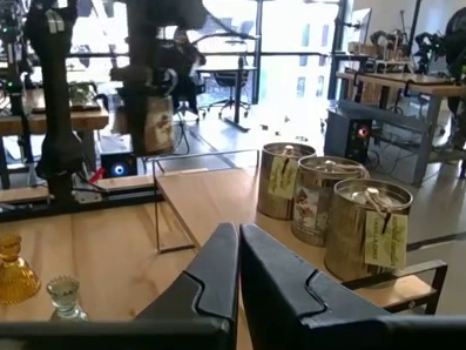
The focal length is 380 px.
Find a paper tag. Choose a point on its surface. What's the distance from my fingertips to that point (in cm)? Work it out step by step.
Where the fingertips would meet: pixel (246, 242), depth ≈ 10.9 cm
Paper tag: pixel (384, 249), depth ≈ 35.1 cm
Forward = object depth − fingertip depth = 35.1 − 10.9 = 24.2 cm
Right of the fingertips ≈ 15.1 cm
Down from the fingertips ≈ 4.8 cm
Total distance = √(forward² + right² + down²) = √(24.2² + 15.1² + 4.8²) = 28.9 cm
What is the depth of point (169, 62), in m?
0.582
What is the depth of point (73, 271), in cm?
64.6
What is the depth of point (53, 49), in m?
0.719
